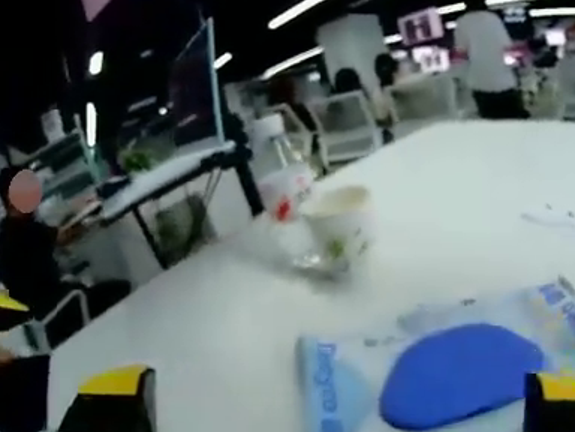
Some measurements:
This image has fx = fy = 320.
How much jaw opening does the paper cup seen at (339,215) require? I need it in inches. Looks like 2.3 in.
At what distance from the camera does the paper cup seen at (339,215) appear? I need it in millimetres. That's 287 mm.
